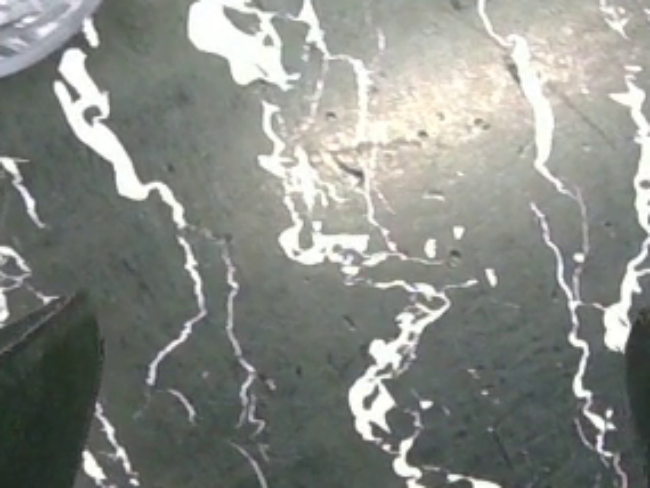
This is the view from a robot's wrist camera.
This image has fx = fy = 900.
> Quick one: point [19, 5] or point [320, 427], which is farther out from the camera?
point [320, 427]
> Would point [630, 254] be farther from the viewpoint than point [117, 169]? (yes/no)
yes
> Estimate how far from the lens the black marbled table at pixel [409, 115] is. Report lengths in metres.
~0.310 m
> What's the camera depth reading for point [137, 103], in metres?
~0.288 m
